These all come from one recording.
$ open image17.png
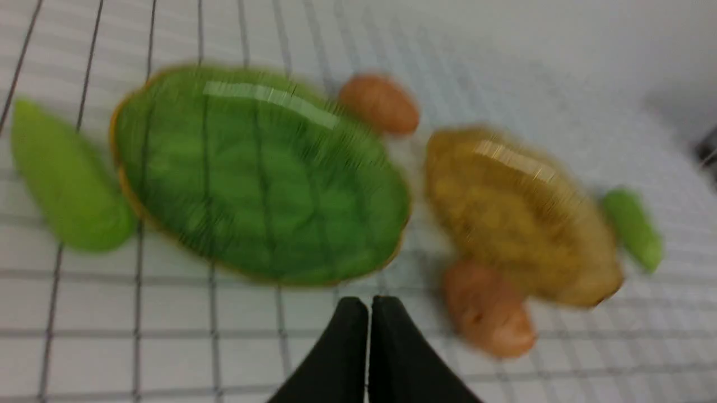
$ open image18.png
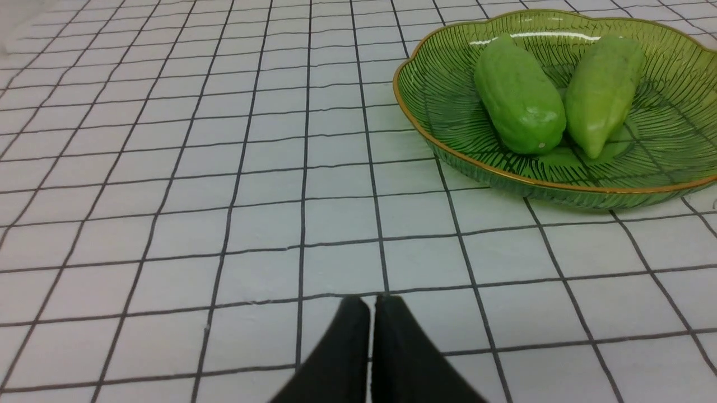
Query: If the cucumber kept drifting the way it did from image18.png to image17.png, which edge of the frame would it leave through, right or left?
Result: left
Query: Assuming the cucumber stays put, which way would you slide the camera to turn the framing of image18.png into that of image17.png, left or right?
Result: right
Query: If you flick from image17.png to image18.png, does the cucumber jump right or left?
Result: right
